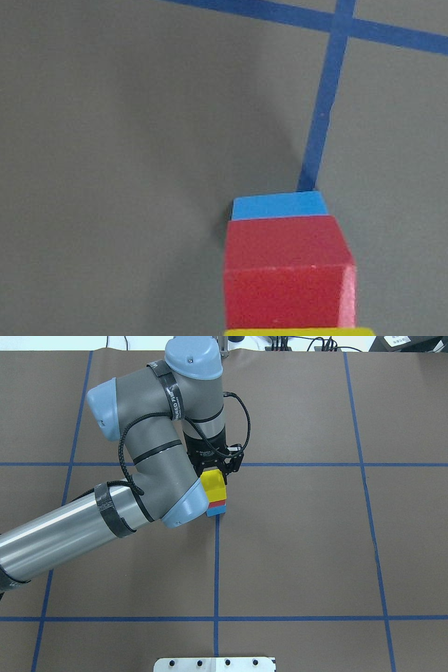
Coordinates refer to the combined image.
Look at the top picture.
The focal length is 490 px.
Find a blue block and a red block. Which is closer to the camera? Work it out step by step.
Blue block: pixel (279, 206), depth ≈ 25.1 cm
Red block: pixel (285, 281), depth ≈ 18.8 cm
Compare the depths: 18.8 < 25.1
Closer to the camera: red block
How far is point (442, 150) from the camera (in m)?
0.277
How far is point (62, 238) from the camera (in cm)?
27.6
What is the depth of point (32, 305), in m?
0.284
